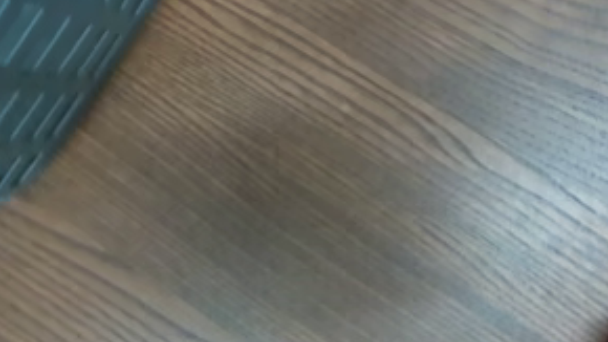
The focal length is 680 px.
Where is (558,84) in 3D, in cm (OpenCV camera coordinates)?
(12.7, -4.3, 34.6)

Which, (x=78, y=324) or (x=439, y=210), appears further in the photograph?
(x=78, y=324)

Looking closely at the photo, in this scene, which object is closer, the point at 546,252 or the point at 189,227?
the point at 546,252

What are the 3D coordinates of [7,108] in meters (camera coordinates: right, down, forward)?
(-0.122, -0.026, 0.276)

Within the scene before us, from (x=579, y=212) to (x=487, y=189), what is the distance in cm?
4.6

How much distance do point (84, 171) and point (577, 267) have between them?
268mm

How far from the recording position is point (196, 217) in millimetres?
372

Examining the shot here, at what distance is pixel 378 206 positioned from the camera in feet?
1.18

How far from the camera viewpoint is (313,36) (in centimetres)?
36.2

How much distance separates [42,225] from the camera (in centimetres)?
38.5

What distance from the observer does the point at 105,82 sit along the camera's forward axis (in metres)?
0.38

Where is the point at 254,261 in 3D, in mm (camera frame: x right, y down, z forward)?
(-27, 49, 368)

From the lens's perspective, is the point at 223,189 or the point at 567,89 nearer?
the point at 567,89

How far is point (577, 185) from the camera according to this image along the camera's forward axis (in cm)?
34.5

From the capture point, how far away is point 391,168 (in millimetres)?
358

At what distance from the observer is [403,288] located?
1.176 ft

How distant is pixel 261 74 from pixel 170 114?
0.179 feet

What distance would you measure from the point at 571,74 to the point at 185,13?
0.20 meters

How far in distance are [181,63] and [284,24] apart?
60mm

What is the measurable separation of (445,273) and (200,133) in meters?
0.15

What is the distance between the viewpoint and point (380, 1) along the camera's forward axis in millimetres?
357
